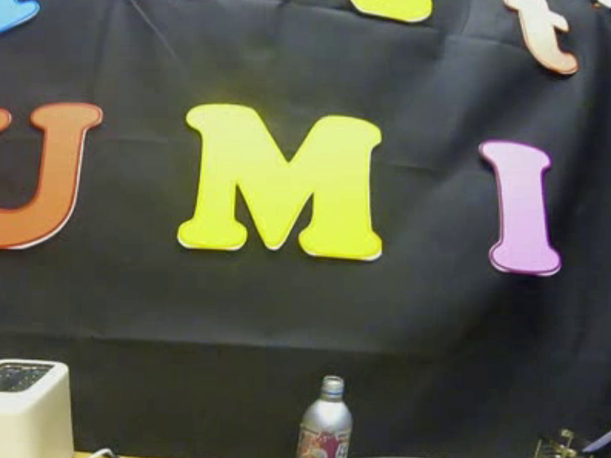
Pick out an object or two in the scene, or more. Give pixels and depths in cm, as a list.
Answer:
- toaster [2, 437]: 37.6 cm

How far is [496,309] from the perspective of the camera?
32.68 inches

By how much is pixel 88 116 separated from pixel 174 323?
42.8 cm

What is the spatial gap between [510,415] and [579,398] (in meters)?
0.16

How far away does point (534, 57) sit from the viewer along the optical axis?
38.08 inches

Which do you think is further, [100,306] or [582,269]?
[582,269]

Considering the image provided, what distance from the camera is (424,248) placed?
855 mm

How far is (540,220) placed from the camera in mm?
872

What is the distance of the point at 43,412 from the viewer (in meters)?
0.44

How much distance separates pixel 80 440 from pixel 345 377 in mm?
465

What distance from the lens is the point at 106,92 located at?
2.563 ft

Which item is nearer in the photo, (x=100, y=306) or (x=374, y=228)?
(x=100, y=306)

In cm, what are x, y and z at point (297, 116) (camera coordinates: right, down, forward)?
(-0.7, -23.1, 86.2)

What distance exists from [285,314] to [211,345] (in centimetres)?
13.4

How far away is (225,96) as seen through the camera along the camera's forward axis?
83.4cm

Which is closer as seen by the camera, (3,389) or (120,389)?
(3,389)

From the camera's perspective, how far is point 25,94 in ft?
2.44

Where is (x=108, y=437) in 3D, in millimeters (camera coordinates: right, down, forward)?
(-317, 375, 680)
